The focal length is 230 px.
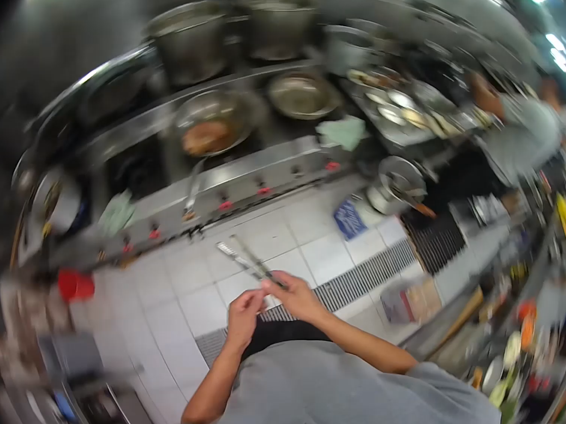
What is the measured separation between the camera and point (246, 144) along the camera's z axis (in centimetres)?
84.7

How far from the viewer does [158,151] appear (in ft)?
2.793

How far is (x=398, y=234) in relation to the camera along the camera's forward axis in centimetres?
162.5

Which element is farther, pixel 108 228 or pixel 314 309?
pixel 108 228

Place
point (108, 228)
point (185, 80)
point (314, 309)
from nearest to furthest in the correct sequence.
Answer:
point (314, 309)
point (108, 228)
point (185, 80)

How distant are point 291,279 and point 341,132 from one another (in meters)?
0.723

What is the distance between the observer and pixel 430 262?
156.4 cm

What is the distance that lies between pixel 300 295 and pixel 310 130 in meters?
0.703

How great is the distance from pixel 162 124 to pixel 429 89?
1485mm

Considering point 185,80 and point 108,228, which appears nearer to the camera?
point 108,228

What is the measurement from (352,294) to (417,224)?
32.61 inches

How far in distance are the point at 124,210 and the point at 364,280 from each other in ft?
4.802

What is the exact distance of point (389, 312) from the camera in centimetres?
133.2

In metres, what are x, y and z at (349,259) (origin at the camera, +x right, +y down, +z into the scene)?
(0.460, 0.324, 1.519)

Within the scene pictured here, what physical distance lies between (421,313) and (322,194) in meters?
1.013

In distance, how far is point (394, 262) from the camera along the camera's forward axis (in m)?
1.547

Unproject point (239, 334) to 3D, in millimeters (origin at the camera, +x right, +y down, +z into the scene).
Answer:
(-87, 243, 406)

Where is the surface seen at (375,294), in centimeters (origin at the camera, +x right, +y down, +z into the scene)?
(63.0, 56.4, 140.4)

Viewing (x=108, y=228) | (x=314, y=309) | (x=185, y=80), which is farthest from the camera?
(x=185, y=80)

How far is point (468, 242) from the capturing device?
1556mm

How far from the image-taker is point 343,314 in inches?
54.38

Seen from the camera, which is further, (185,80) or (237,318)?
(185,80)

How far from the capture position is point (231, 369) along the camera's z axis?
0.371 meters
